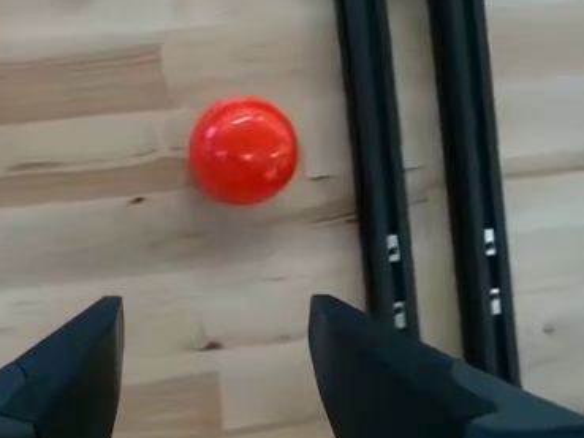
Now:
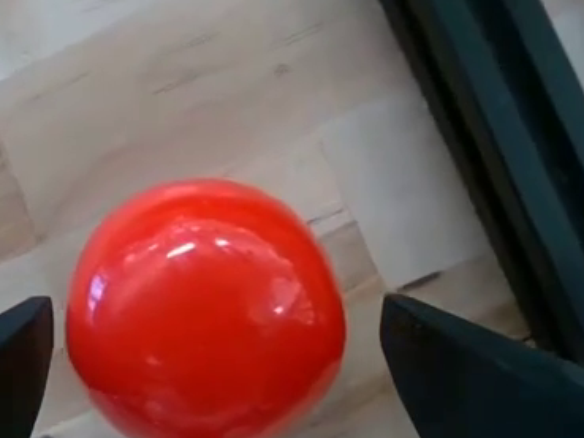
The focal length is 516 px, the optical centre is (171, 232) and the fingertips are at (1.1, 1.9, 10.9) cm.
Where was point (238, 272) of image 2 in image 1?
[267, 136]
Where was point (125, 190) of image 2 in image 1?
[214, 98]
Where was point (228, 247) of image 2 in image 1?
[267, 125]
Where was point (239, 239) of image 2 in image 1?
[273, 121]
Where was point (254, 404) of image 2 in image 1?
[258, 182]
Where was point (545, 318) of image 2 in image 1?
[361, 207]
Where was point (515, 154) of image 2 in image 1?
[371, 131]
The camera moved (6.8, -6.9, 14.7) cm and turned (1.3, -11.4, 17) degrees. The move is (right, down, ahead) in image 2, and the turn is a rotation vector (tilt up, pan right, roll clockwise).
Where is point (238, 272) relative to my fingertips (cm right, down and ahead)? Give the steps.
In image 1: (267, 136)
Lens distortion: small
With the camera's turn undone = (267, 136) rotated by (-1.3, 11.4, -17) degrees = (343, 103)
Shift in y = 103 − 272 = -169 px
Pixels from centre = 103 − 232 = -129 px
Depth = (focal length × move down − pixels from centre × move ahead) ÷ shift = (516 × (-6.9) − (-129) × 14.7) ÷ (-169) = (-3560.4 − (-1896.3)) ÷ (-169) = -1664.1 ÷ (-169) = 9.8 cm
Right of the camera = (x − centre x) × depth ÷ focal length = (238 − 171) × 9.8 ÷ 516 = 1.3 cm
Down from the camera = (y − centre y) × depth ÷ focal length = (272 − 232) × 9.8 ÷ 516 = 0.8 cm
From the fingertips = (right, down, depth) − fingertips = (1.3, 0.8, 9.8) − (1.1, 1.9, 10.9) = (0.2, -1.1, -1.1) cm
Is that point where the fingertips would close? maybe
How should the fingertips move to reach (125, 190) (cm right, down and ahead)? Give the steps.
In image 1: (214, 98)
Lens distortion: small
With the camera's turn undone = (214, 98) rotated by (-1.3, 11.4, -17) degrees = (277, 84)
Shift in x = 277 − 125 = 152 px
Pixels from centre = 277 − 171 = 106 px
Depth = (focal length × move right − pixels from centre × move ahead) ÷ shift = (516 × 6.8 − 106 × 14.7) ÷ 152 = (3508.8 − 1558.2) ÷ 152 = 1950.6 ÷ 152 = 12.8 cm
Right of the camera = (x − centre x) × depth ÷ focal length = (125 − 171) × 12.8 ÷ 516 = -1.1 cm
Down from the camera = (y − centre y) × depth ÷ focal length = (190 − 232) × 12.8 ÷ 516 = -1.0 cm
From the fingertips = (right, down, depth) − fingertips = (-1.1, -1.0, 12.8) − (1.1, 1.9, 10.9) = (-2.2, -2.9, 1.9) cm
Is that point where the fingertips would close? no
